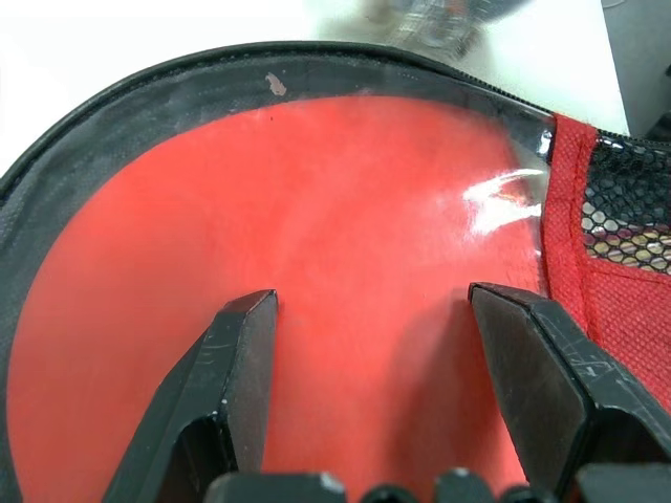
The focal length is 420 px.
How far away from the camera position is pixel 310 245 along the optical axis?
0.114 metres

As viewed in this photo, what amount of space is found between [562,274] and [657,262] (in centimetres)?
2.7

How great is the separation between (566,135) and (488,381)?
0.080 metres

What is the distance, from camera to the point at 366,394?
10.1 cm

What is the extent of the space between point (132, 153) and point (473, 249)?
10.3 cm

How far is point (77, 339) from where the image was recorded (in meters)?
0.100

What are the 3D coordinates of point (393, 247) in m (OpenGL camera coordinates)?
(0.016, 0.002, -0.116)

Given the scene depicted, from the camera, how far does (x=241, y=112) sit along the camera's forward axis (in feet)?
0.420

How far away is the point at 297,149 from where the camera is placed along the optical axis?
124mm

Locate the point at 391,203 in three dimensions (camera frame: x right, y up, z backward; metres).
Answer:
(0.016, 0.015, -0.121)

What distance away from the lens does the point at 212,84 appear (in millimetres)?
129

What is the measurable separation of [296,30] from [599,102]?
11.7 centimetres

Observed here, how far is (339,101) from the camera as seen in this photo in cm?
13.1

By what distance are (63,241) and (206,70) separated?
66mm

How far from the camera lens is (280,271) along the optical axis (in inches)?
4.38

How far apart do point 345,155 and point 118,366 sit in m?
0.084

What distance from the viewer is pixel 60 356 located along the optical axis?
0.098m

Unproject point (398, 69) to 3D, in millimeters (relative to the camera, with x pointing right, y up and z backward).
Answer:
(21, 61, -135)
